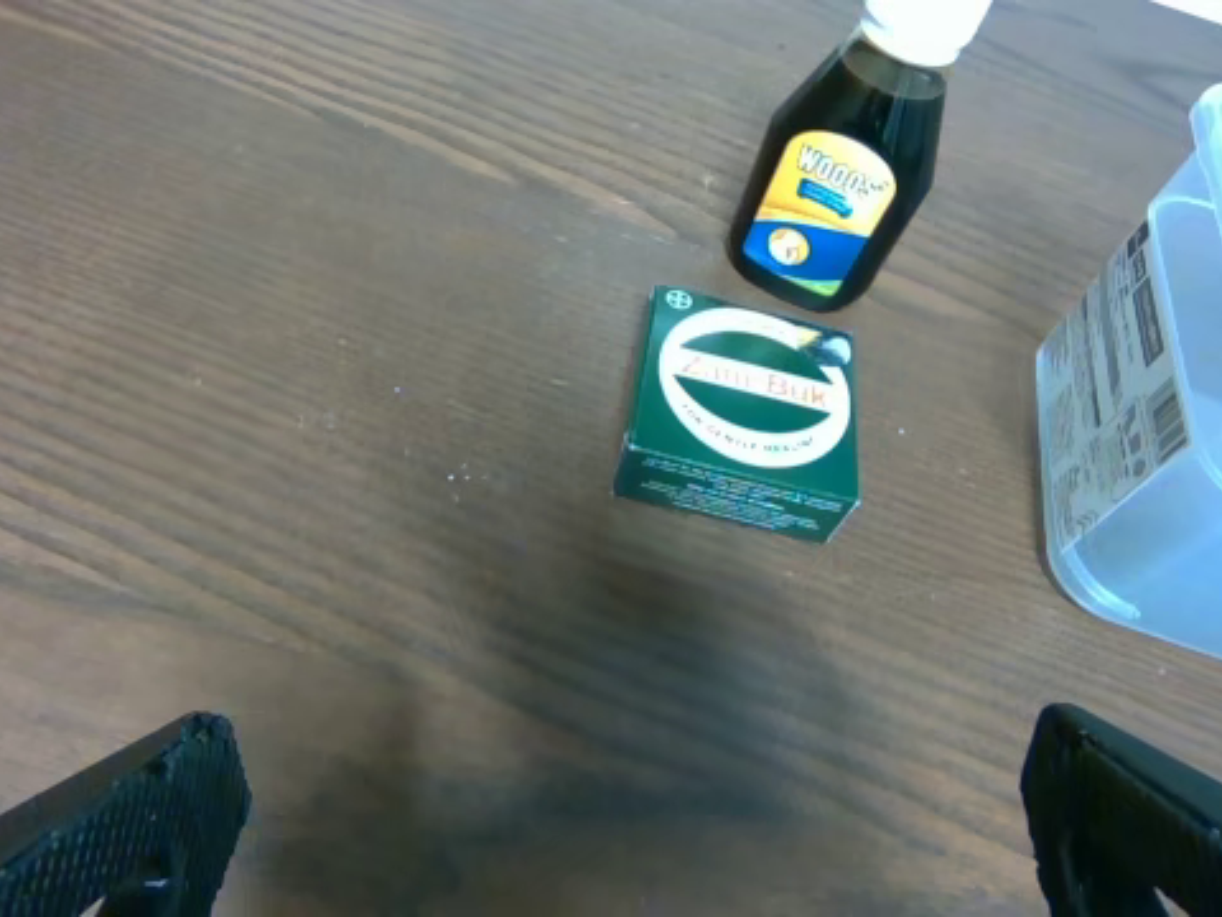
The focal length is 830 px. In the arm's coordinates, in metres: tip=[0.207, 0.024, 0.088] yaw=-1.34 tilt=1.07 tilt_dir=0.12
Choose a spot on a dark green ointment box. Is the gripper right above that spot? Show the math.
Dark green ointment box: pixel (742, 436)
Going straight down, the gripper lands at: (513, 880)
Error right in the image ≈ 0.052 m
Error up in the image ≈ 0.106 m
Image right, in the arm's axes = (cos(yaw), sin(yaw)) = (cos(-1.34), sin(-1.34)) = (0.229, -0.973)
Image up, in the arm's axes = (-sin(yaw), cos(yaw)) = (0.973, 0.229)
Move = error right * image right + error up * image up = 0.052 * (0.229, -0.973) + 0.106 * (0.973, 0.229) = (0.115, -0.026) m
Goal = tip + move = (0.207, 0.024) + (0.115, -0.026) = (0.322, -0.002) m
Distance to move = sqrt(0.115^2 + (-0.026)^2) = 0.118 m
Lined up (within 0.02 m)? 0.118 >= 0.02, so no
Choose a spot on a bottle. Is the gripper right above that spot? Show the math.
Bottle: pixel (838, 187)
Going straight down, the gripper lands at: (513, 880)
Error right in the image ≈ 0.081 m
Error up in the image ≈ 0.186 m
Image right, in the arm's axes = (cos(yaw), sin(yaw)) = (cos(-1.34), sin(-1.34)) = (0.229, -0.973)
Image up, in the arm's axes = (-sin(yaw), cos(yaw)) = (0.973, 0.229)
Move = error right * image right + error up * image up = 0.081 * (0.229, -0.973) + 0.186 * (0.973, 0.229) = (0.200, -0.036) m
Goal = tip + move = (0.207, 0.024) + (0.200, -0.036) = (0.407, -0.012) m
Distance to move = sqrt(0.200^2 + (-0.036)^2) = 0.203 m
Lined up (within 0.02 m)? 0.203 >= 0.02, so no
